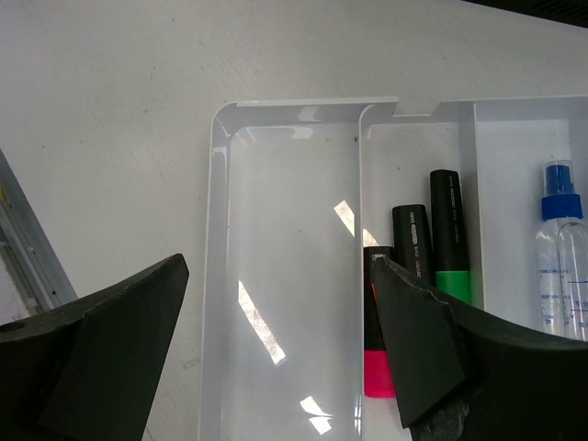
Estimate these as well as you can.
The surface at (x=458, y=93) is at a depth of 11.3 in.
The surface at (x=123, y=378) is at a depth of 3.8 in.
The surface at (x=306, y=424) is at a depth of 10.5 in.
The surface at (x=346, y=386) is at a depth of 10.4 in.
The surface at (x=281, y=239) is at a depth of 11.2 in.
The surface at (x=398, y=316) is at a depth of 4.6 in.
